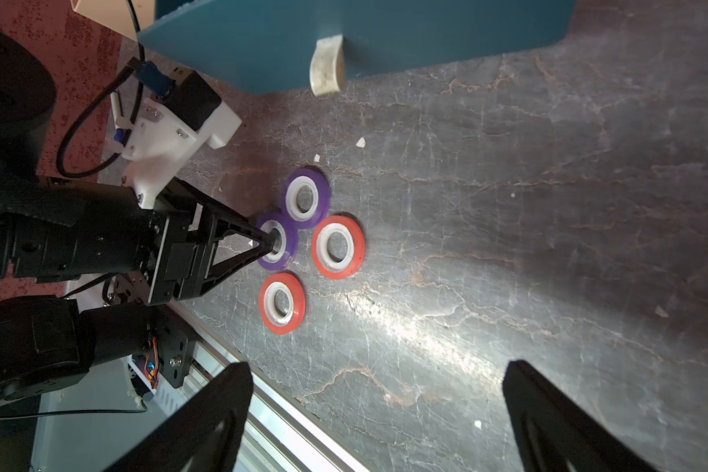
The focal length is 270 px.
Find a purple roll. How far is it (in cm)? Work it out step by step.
Position in the image: (306, 177)
Opposite edges: (302, 228), (310, 169)
Span in pixels = sqrt((310 - 302)^2 + (228 - 169)^2) = 60 px
Real span: about 5.2 cm
Depth = focal length * real span / span in pixels = 270 * 5.2 / 60 = 23.4 cm
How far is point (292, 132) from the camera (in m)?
0.276
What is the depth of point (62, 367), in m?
0.279
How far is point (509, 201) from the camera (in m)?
0.185
